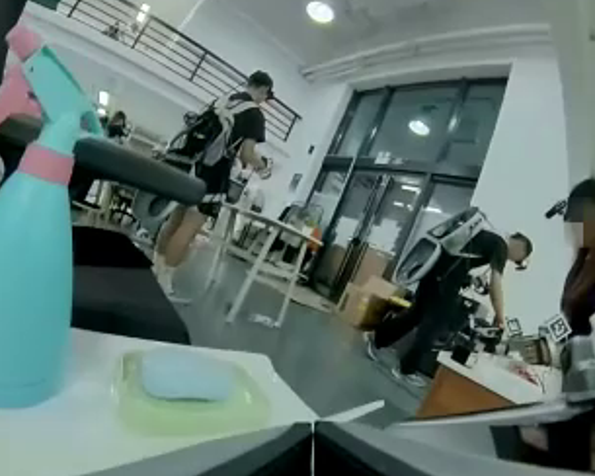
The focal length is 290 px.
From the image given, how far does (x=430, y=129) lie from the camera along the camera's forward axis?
440.3 cm

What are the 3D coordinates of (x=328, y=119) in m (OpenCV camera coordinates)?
(0.602, -2.384, 5.794)

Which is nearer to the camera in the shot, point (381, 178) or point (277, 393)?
point (277, 393)

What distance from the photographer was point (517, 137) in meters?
3.087

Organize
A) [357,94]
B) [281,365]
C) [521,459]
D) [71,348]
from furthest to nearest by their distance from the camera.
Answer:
[357,94] → [281,365] → [71,348] → [521,459]

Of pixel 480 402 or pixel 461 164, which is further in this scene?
pixel 461 164

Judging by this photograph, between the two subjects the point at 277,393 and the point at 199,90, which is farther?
the point at 199,90

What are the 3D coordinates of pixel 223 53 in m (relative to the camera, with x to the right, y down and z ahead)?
(-1.399, -3.474, 5.140)

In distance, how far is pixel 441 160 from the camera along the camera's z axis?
4085mm

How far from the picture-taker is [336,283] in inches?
184.42

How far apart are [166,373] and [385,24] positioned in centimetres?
594.1

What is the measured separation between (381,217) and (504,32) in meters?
3.317

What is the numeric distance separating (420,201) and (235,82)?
13.272 ft

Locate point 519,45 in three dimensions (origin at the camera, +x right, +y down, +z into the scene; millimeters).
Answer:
(3077, -2875, 3257)

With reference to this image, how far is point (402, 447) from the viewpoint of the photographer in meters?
0.071

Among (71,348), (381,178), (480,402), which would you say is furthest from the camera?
(381,178)

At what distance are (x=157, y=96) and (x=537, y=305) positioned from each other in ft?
20.053

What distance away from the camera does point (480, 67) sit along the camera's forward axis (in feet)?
12.281

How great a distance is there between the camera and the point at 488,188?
3208mm

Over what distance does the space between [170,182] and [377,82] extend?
5.995 metres

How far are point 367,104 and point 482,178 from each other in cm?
314.1

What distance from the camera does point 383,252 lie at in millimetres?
4275

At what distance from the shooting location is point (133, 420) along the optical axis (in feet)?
0.524
